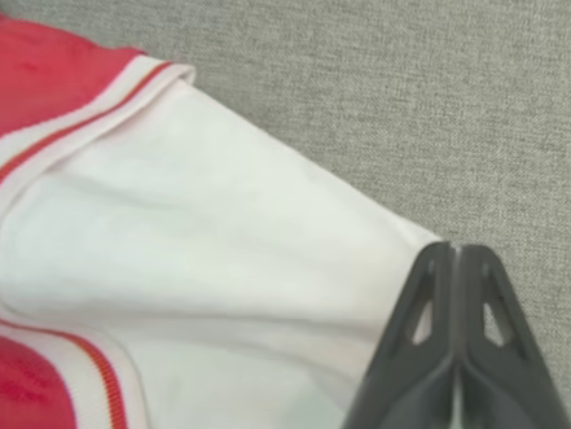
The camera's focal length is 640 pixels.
### Report the depth value at the surface at x=390, y=235.
14 centimeters

### Report the depth value at the surface at x=159, y=425.
16 centimeters

### Report the depth value at the surface at x=238, y=153.
16 centimeters

### Report the depth value at the surface at x=284, y=4.
19 centimeters

### Report the depth value at the surface at x=465, y=34.
18 centimeters

